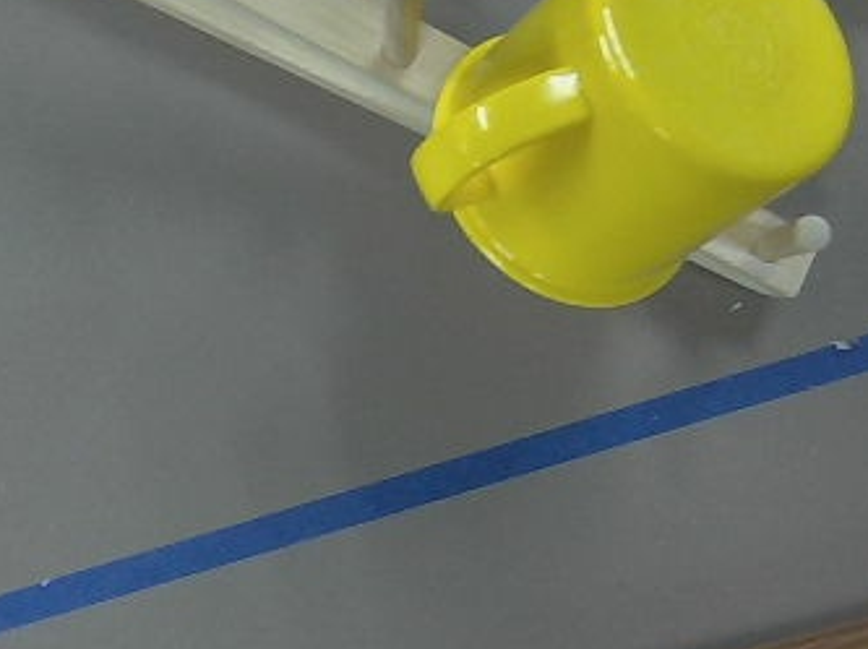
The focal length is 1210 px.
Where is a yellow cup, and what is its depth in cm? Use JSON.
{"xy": [671, 87], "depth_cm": 24.2}
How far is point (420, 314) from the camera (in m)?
0.352
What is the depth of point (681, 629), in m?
0.340
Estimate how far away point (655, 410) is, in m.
0.347
